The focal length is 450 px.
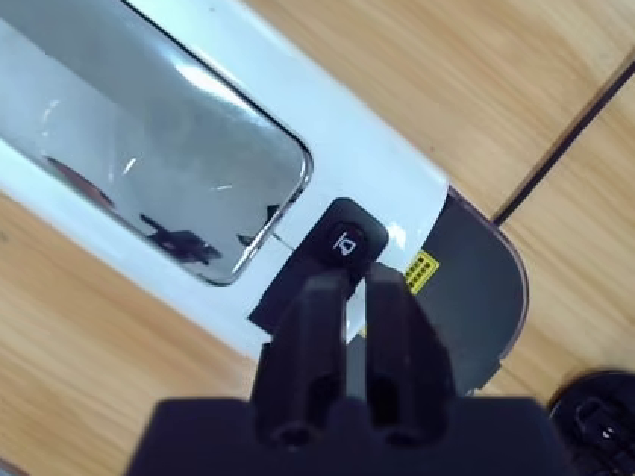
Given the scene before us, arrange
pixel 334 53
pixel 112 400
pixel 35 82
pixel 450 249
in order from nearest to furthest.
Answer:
pixel 35 82 → pixel 450 249 → pixel 334 53 → pixel 112 400

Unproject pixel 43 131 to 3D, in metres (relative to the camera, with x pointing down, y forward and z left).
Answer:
(-0.029, 0.133, 0.075)

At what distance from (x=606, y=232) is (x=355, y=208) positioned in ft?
1.009

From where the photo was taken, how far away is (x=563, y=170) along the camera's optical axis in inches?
13.49

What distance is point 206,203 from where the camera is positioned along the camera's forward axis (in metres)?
0.132

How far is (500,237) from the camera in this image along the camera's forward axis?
18.2cm

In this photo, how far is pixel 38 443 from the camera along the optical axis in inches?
14.74

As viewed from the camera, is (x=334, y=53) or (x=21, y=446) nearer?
(x=334, y=53)

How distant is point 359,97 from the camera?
0.343 metres

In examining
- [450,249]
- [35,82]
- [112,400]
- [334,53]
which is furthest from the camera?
[112,400]

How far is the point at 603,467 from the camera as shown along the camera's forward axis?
1.166 feet

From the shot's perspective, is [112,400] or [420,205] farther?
[112,400]

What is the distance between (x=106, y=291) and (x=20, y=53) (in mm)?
262

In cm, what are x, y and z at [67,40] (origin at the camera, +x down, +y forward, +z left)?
(-5.2, 13.1, 6.6)

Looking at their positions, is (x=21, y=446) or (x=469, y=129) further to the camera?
(x=21, y=446)

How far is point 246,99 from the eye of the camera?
0.133 metres

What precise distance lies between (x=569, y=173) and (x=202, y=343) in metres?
0.318

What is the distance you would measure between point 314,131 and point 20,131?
81 millimetres

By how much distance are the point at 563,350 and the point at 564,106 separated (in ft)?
0.639

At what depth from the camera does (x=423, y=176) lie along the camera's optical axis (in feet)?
0.480

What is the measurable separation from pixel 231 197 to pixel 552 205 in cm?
29.9

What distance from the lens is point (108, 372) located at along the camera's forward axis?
1.205ft

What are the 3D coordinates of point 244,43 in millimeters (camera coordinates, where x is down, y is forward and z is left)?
(-56, 141, 21)
